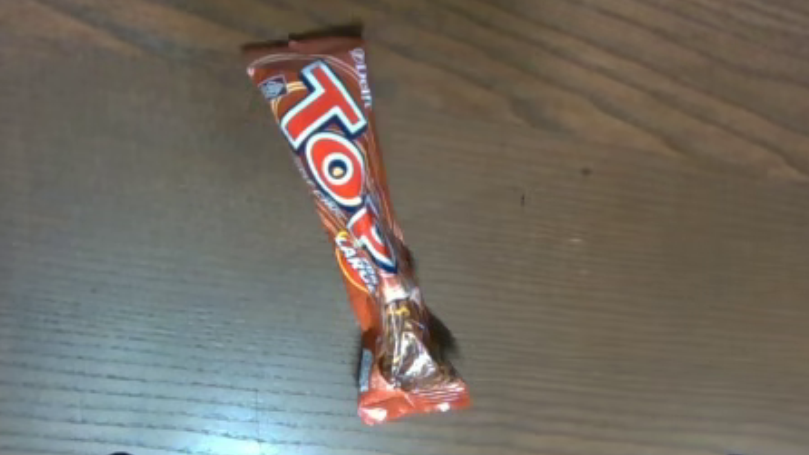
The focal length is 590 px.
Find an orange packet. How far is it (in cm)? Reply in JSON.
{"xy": [307, 69], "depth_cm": 23.5}
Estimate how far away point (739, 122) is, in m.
0.33
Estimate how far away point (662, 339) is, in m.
0.34
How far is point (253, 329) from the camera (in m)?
0.27
